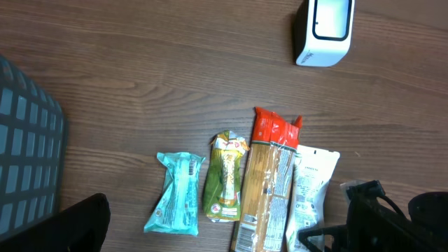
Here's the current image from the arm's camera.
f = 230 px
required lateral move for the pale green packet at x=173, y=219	left
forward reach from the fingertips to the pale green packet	17.3 cm
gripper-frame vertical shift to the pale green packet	down by 20.2 cm
